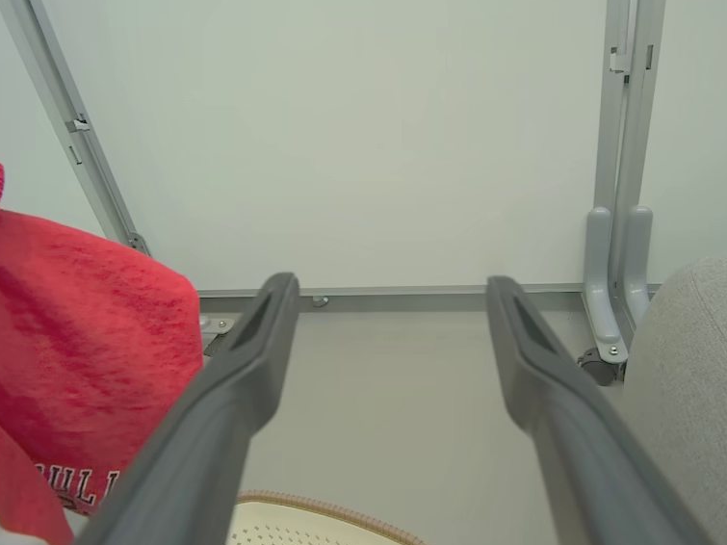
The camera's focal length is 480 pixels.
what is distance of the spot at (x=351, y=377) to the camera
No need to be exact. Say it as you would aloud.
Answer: Ninety centimetres
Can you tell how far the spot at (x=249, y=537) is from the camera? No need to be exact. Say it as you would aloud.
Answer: Fifty-six centimetres
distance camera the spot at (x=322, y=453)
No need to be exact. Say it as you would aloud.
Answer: Seventy-seven centimetres
